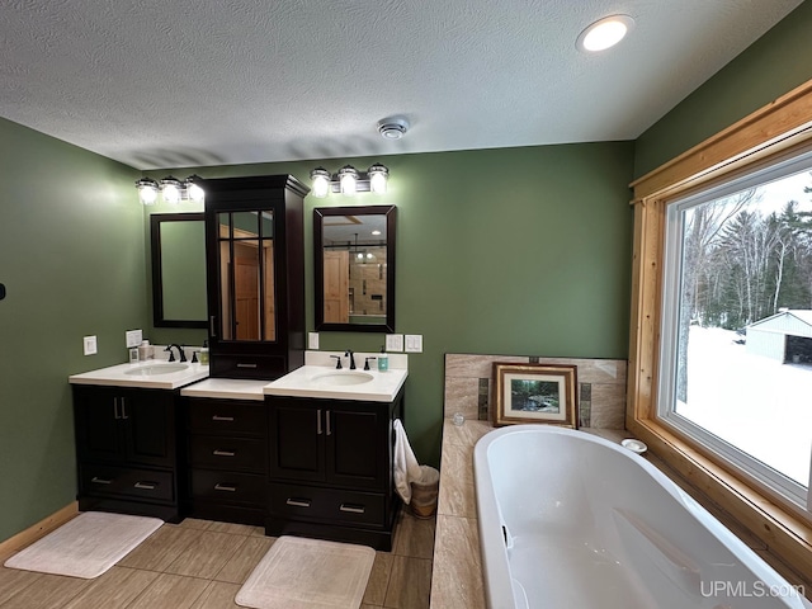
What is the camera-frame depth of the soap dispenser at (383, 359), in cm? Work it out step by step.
Opposite edges: (383, 347), (383, 371)
Real size parallel to the image plane ~ 17.7 cm
Size in pixels = 371 - 347 = 24 px
Focal length ~ 320 px
Distance = focal length * real size / size in pixels = 320 * 17.7 / 24 = 236.0 cm
